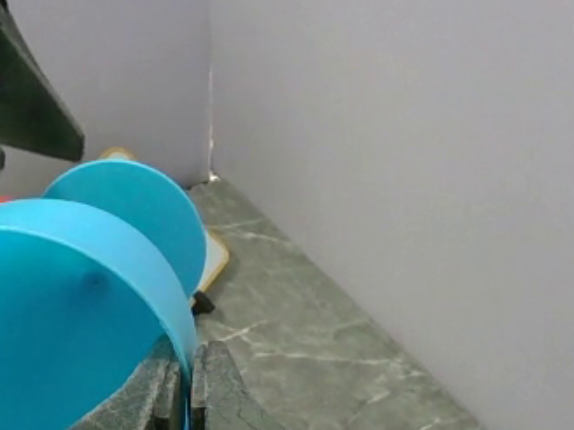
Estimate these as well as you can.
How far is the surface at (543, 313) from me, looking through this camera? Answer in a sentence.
The surface at (543, 313) lies at roughly 66.0 centimeters from the camera.
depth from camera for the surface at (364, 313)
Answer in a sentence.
The distance from the camera to the surface at (364, 313) is 88.7 centimeters.
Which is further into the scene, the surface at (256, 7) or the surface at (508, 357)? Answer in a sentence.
Of the two, the surface at (256, 7) and the surface at (508, 357), the farther is the surface at (256, 7).
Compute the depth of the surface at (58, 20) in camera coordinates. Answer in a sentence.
Seen from the camera, the surface at (58, 20) lies at a depth of 81.6 centimeters.
